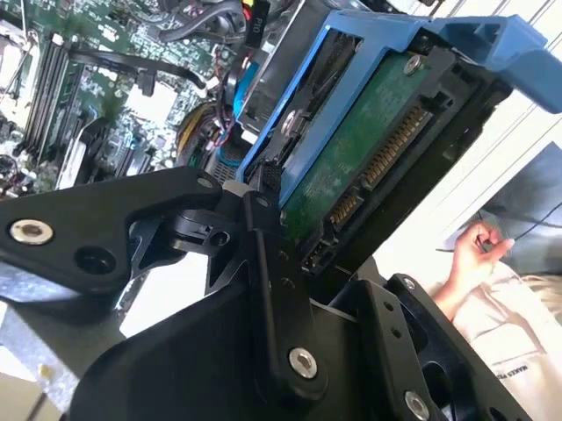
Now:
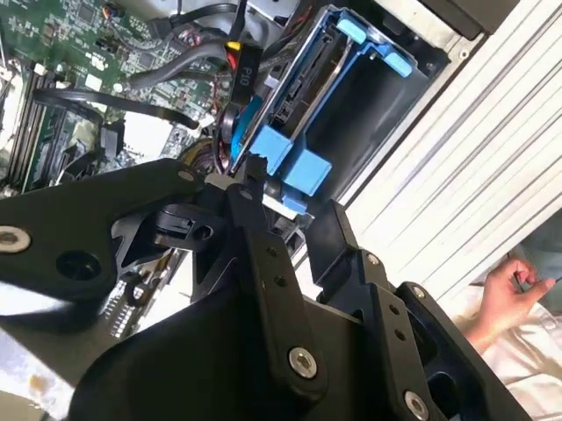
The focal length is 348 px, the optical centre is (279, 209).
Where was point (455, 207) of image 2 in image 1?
hidden
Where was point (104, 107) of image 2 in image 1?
[115, 76]
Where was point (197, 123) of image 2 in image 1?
[203, 83]
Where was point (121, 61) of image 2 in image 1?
[131, 33]
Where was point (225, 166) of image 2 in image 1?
[227, 125]
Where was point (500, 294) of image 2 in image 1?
[467, 256]
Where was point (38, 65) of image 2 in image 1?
[55, 35]
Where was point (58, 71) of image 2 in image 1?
[73, 41]
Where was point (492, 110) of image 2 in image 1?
hidden
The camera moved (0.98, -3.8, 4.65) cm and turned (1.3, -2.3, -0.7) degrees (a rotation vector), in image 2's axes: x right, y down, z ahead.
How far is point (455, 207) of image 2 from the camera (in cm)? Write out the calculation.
Match in image 1: hidden, so can't triangulate
Estimated depth ~ 40.7 cm
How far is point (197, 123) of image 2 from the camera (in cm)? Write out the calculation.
Match in image 1: (203, 83)
Lens distortion: small
Without the rotation = (203, 83) rotated by (-1.3, 2.3, 0.7) degrees = (220, 92)
Shift in y = 92 - 123 = -31 px
Pixels from centre = 92 - 209 = -117 px
Depth = (focal length * move down - pixels from centre * move ahead) / shift = (348 * (-3.8) - (-117) * 4.65) / (-31) = (-1322.4 - (-544.05)) / (-31) = -778.35 / (-31) = 25.1 cm
